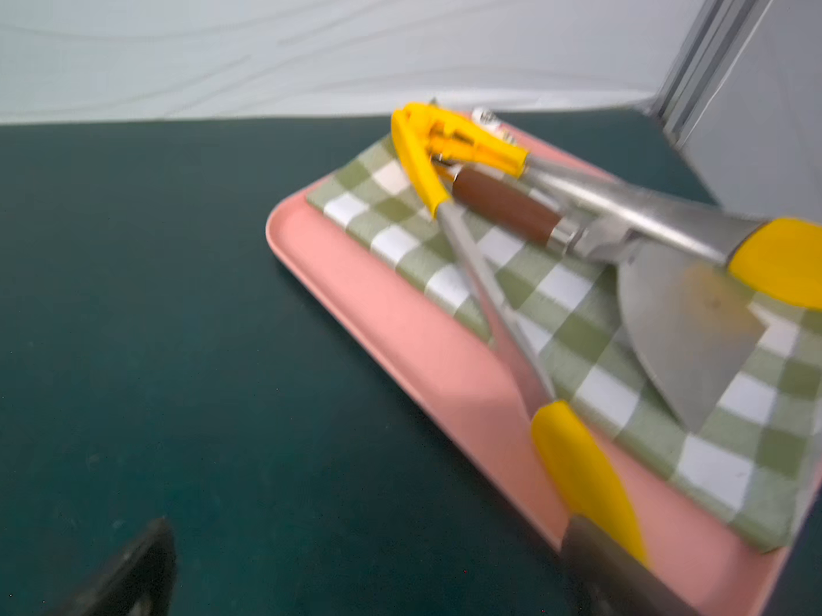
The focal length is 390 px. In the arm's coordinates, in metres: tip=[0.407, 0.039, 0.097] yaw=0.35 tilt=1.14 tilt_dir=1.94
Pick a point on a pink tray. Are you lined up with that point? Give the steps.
Pink tray: at (395, 341)
Going straight down, the gripper lands at: (370, 590)
Error right in the image ≈ 0.015 m
Error up in the image ≈ 0.112 m
Image right, in the arm's axes = (cos(yaw), sin(yaw)) = (cos(0.35), sin(0.35)) = (0.939, 0.343)
Image up, in the arm's axes = (-sin(yaw), cos(yaw)) = (-0.343, 0.939)
Move = error right × image right + error up × image up = 0.015 × (0.939, 0.343) + 0.112 × (-0.343, 0.939) = (-0.024, 0.110) m
New position = tip + move = (0.407, 0.039) + (-0.024, 0.110) = (0.383, 0.149) m
Distance to move = √((-0.024)² + 0.110²) = 0.113 m
Lined up (within 0.02 m)? 0.113 ≥ 0.02, so no
